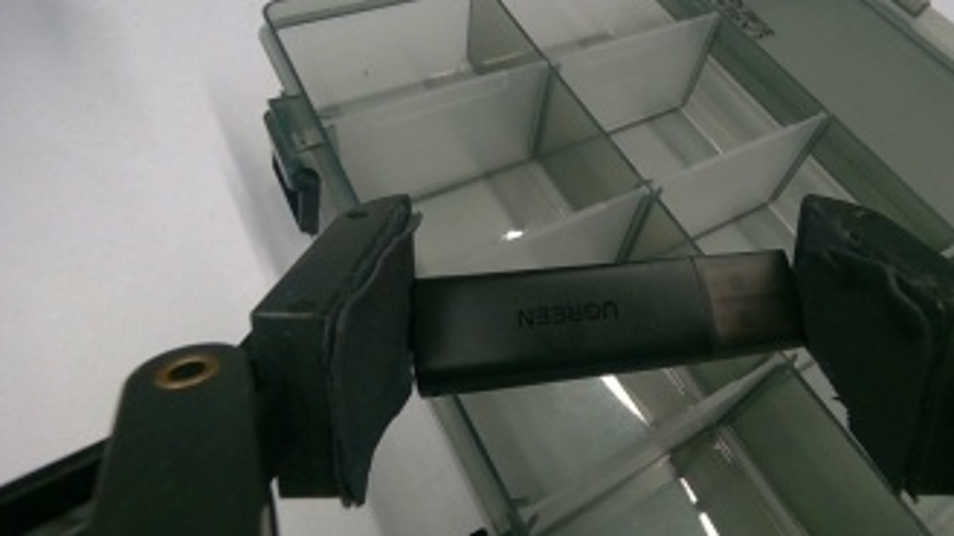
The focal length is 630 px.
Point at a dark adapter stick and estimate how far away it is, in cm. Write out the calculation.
Pixel: (598, 320)
Endpoints: (412, 338), (799, 305)
Size in the image = √((799 − 412)² + (338 − 305)²) = 388 px
Real size ≈ 5.3 cm
Distance from the camera = focal length × real size / size in the image = 630 × 5.3 / 388 = 8.6 cm
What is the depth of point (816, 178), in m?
0.192
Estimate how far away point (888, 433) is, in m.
0.069
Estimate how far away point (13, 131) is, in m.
0.183
